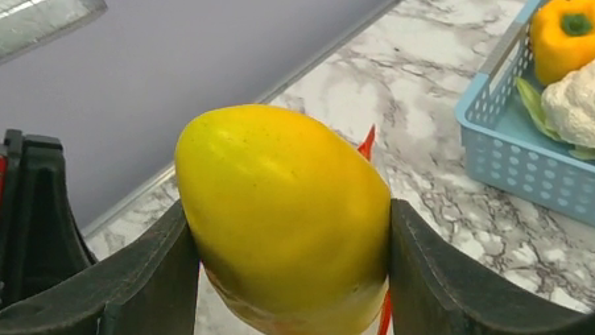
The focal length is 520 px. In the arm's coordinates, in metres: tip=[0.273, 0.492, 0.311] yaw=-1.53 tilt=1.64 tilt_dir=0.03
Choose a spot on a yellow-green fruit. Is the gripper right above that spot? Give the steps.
Yellow-green fruit: at (285, 205)
Going straight down, the gripper lands at: (299, 213)
Gap right in the picture ≈ 0.003 m
Gap up in the picture ≈ -0.020 m
Picture right, in the arm's axes = (cos(yaw), sin(yaw)) = (cos(-1.53), sin(-1.53)) = (0.041, -0.999)
Picture up, in the arm's axes = (-sin(yaw), cos(yaw)) = (0.999, 0.041)
Move = gap right × picture right + gap up × picture up = 0.003 × (0.041, -0.999) + (-0.020) × (0.999, 0.041) = (-0.020, -0.004) m
Goal = tip + move = (0.273, 0.492) + (-0.020, -0.004) = (0.253, 0.488) m
Distance to move = √((-0.020)² + (-0.004)²) = 0.02040 m
Lined up (within 0.02 m)? 0.02040 ≥ 0.02, so no
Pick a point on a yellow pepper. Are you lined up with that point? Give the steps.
Yellow pepper: at (573, 30)
Going straight down, the gripper lands at: (299, 213)
Gap right in the picture ≈ 0.212 m
Gap up in the picture ≈ 0.320 m
Picture right, in the arm's axes = (cos(yaw), sin(yaw)) = (cos(-1.53), sin(-1.53)) = (0.041, -0.999)
Picture up, in the arm's axes = (-sin(yaw), cos(yaw)) = (0.999, 0.041)
Move = gap right × picture right + gap up × picture up = 0.212 × (0.041, -0.999) + 0.320 × (0.999, 0.041) = (0.328, -0.199) m
Goal = tip + move = (0.273, 0.492) + (0.328, -0.199) = (0.601, 0.293) m
Distance to move = √(0.328² + (-0.199)²) = 0.384 m
Lined up (within 0.02 m)? 0.384 ≥ 0.02, so no
